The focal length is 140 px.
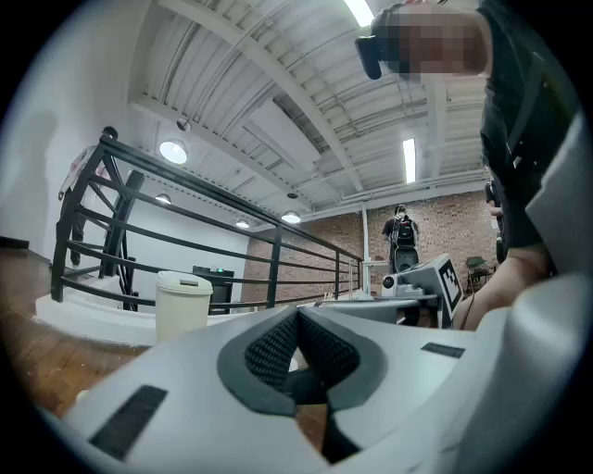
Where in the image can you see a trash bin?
[183, 305]

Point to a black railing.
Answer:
[186,199]

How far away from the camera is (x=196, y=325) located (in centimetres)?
51.5
